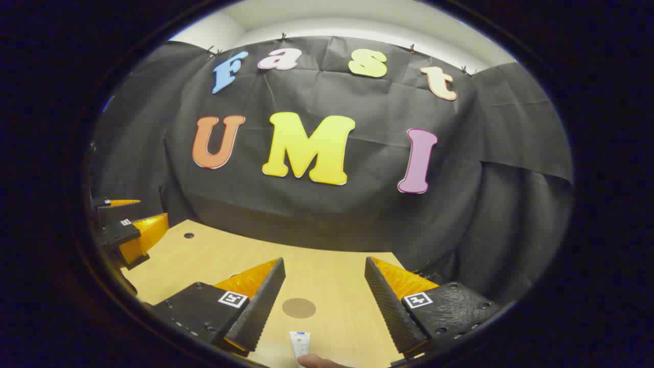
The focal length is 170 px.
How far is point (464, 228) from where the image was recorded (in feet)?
2.25

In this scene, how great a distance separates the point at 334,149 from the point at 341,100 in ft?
0.90

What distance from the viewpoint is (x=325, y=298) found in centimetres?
40.9

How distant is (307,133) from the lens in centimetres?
67.0

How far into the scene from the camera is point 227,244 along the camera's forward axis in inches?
23.53

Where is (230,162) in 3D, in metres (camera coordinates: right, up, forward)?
(-0.478, 0.148, 0.697)

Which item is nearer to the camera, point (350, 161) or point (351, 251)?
point (350, 161)

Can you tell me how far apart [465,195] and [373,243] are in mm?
598

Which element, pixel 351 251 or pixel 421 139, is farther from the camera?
pixel 351 251

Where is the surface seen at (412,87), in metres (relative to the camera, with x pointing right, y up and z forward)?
(0.449, 0.607, 0.624)

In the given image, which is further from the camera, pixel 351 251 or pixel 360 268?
pixel 351 251

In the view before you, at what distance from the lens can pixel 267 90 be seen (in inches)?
25.62

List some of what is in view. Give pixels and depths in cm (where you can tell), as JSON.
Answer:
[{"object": "white toothpaste tube", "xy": [299, 345]}, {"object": "round brown coaster", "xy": [299, 307], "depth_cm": 34.8}]

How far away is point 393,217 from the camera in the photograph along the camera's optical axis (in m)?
0.70

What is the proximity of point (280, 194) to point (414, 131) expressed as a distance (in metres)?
0.69

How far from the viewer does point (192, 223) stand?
0.67m

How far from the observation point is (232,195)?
2.293 feet

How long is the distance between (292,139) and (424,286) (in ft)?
2.34
